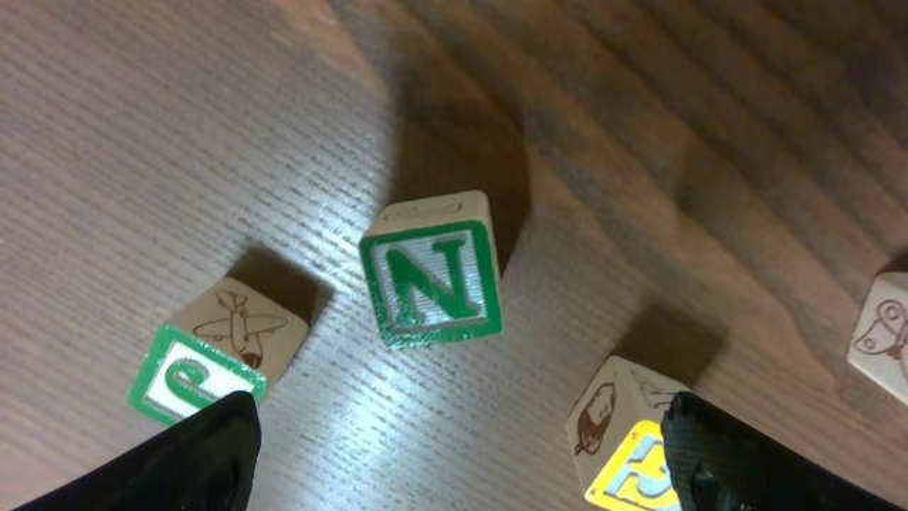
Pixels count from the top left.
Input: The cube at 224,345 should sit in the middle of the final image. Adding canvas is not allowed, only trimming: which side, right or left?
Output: Right
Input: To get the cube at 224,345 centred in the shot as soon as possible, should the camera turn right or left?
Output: Left
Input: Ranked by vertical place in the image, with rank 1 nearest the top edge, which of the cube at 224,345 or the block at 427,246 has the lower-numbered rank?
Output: The block
